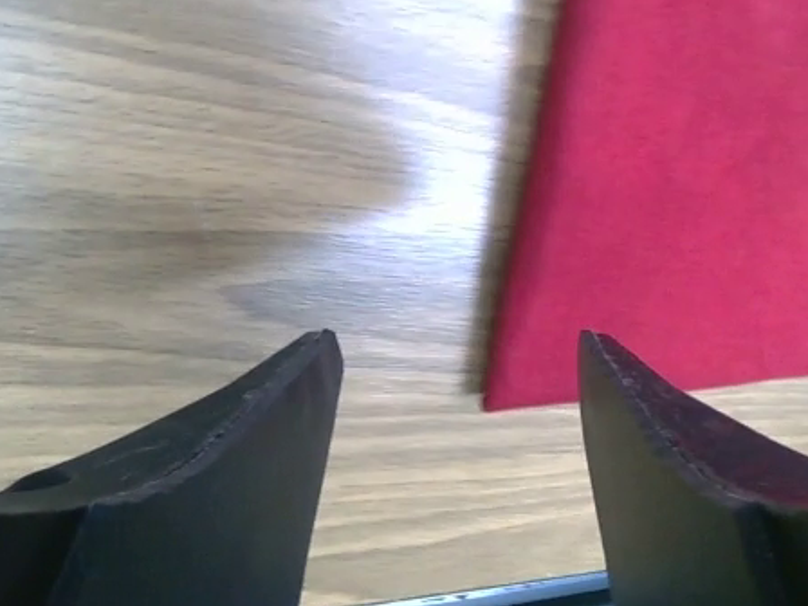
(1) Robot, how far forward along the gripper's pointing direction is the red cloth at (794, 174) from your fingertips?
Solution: 8.8 cm
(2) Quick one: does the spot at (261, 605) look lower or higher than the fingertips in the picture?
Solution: lower
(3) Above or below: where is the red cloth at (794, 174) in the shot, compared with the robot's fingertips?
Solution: above
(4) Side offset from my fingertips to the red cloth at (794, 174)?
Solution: right: 10.8 cm
